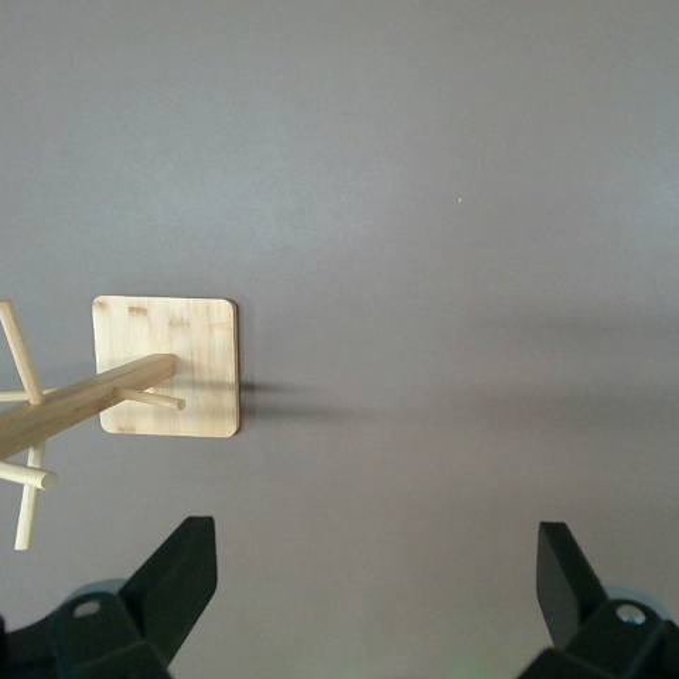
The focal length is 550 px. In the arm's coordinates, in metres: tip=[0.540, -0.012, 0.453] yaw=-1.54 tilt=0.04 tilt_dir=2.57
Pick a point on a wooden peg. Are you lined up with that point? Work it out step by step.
Wooden peg: at (129, 395)
Going straight down, the gripper lands at: (413, 350)
Error right in the image ≈ -0.249 m
Error up in the image ≈ -0.017 m
Image right, in the arm's axes = (cos(yaw), sin(yaw)) = (cos(-1.54), sin(-1.54)) = (0.031, -1.000)
Image up, in the arm's axes = (-sin(yaw), cos(yaw)) = (1.000, 0.031)
Move = error right × image right + error up × image up = -0.249 × (0.031, -1.000) + (-0.017) × (1.000, 0.031) = (-0.025, 0.248) m
Goal = tip + move = (0.540, -0.012) + (-0.025, 0.248) = (0.515, 0.236) m
Length of the move = √((-0.025)² + 0.248²) = 0.249 m
Lined up (within 0.02 m)? 0.249 ≥ 0.02, so no
